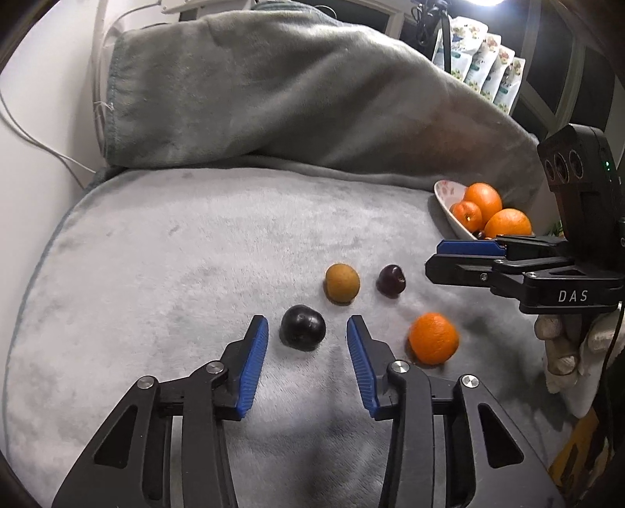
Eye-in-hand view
- Which has more distance from the camera: the dark red cherry-like fruit at x=391, y=280 or the dark plum at x=303, y=327? Reply in plain English.
- The dark red cherry-like fruit.
- What is the direct line distance between the brown-yellow fruit at x=343, y=283 and the grey blanket at x=156, y=274 in centimeters? Reply in plain English.
- 13.6 cm
- What is the direct line distance between the dark red cherry-like fruit at x=391, y=280 and the dark plum at x=303, y=327 in centimeters? Reply in plain English.
- ~8.2 cm
- In terms of distance from the camera, does the brown-yellow fruit at x=343, y=283 exceed the blanket-covered backrest at x=293, y=98? Return a boolean.
- false
- Which is farther from the spot the photo was taken from, pixel x=148, y=132 or the grey blanket at x=156, y=274? Reply in plain English.
- The more distant is pixel x=148, y=132.
- Calculate the distance from pixel x=344, y=398 to the small mandarin at x=434, y=338. [centimeters] Reply in plain English.
- approx 6.7 cm
- Would you say the small mandarin at x=434, y=338 lies more than 20 cm from where the camera is? Return a boolean.
- false
